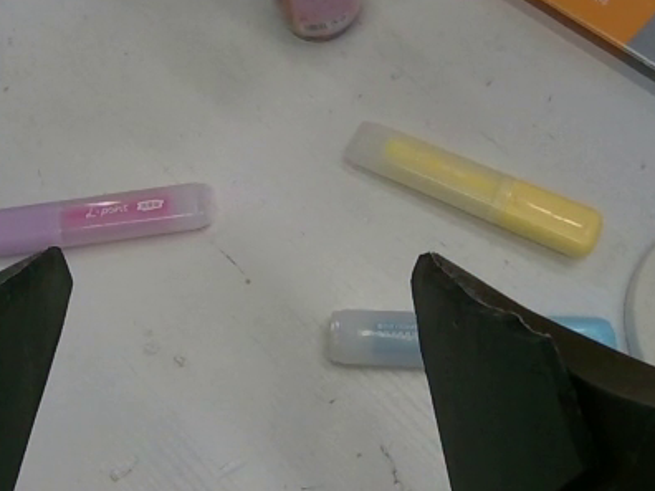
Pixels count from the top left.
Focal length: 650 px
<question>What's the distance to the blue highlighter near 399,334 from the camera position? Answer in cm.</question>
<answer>Its depth is about 29.0 centimetres.</answer>
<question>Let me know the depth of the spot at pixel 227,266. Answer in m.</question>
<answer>About 0.311 metres.</answer>
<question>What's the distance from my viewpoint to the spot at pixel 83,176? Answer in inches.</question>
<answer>Around 13.0 inches.</answer>
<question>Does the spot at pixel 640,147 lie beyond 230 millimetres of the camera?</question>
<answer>yes</answer>
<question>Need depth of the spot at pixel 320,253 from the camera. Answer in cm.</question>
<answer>I'd estimate 31.1 centimetres.</answer>
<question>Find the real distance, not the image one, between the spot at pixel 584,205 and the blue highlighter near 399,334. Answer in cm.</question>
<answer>That's roughly 10.7 centimetres.</answer>
